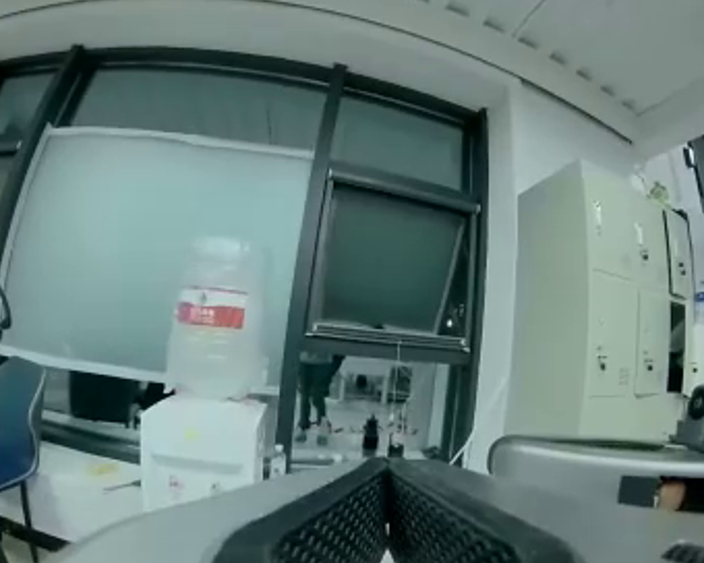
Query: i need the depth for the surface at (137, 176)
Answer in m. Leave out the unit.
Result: 1.45
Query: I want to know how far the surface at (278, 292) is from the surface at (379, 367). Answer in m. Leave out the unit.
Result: 0.69
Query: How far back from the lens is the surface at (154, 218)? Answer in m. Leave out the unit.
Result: 1.44
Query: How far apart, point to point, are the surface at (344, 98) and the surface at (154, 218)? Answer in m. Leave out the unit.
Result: 1.25
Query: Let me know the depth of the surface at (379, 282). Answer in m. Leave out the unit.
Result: 1.64
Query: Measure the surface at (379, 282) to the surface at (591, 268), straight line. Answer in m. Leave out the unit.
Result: 1.00
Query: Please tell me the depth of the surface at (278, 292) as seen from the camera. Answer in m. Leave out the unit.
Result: 1.46
